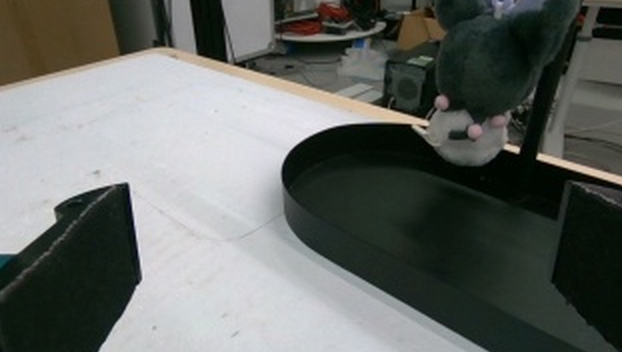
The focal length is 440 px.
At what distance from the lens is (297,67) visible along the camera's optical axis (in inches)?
109.08

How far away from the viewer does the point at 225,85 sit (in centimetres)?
56.0

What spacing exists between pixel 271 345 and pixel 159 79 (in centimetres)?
46.5

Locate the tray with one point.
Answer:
(431, 273)

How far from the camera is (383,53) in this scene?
9.639ft

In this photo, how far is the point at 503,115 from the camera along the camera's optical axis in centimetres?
28.1

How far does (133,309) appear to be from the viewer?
0.790 ft

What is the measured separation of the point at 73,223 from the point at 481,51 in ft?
0.82

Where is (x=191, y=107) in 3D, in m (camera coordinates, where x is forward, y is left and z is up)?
(0.497, 0.138, 0.079)

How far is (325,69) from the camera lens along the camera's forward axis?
2738mm

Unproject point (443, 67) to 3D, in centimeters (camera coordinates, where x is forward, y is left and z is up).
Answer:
(28.5, -8.5, 7.1)

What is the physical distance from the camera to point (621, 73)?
1.58m

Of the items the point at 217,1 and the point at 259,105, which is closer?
the point at 259,105

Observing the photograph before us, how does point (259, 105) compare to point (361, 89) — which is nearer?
point (259, 105)

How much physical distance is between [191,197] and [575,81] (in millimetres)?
1686

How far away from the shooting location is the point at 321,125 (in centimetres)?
44.6

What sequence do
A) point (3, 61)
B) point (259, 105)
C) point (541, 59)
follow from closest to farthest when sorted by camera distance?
point (541, 59)
point (259, 105)
point (3, 61)

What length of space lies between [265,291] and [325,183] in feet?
0.40
